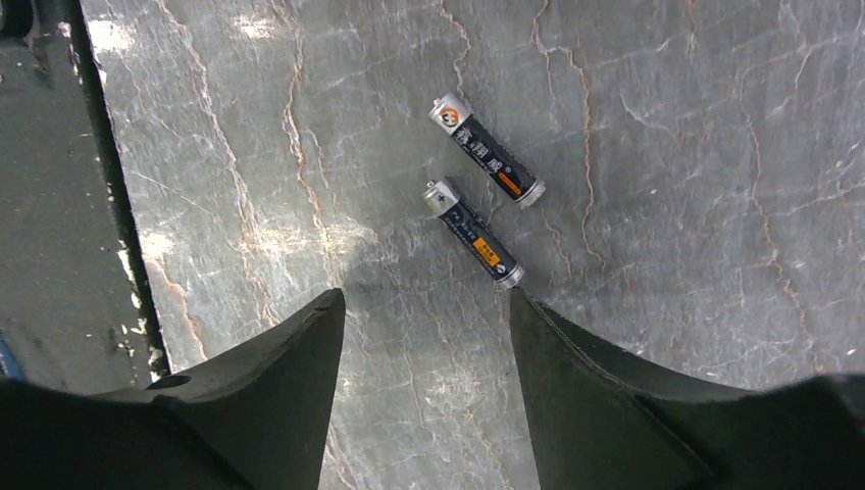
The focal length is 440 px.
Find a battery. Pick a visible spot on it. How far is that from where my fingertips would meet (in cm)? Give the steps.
Where the fingertips would meet: pixel (426, 297), depth ≈ 14.9 cm
Battery: pixel (443, 198), depth ≈ 13.7 cm
Forward = object depth - fingertip depth = 13.7 - 14.9 = -1.2 cm
Right of the fingertips ≈ 0.5 cm
Down from the fingertips ≈ -3.2 cm
Distance = √(forward² + right² + down²) = √((-1.2)² + 0.5² + (-3.2)²) = 3.5 cm
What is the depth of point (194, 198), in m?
0.154
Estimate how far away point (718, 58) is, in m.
0.128
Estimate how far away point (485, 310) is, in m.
0.158
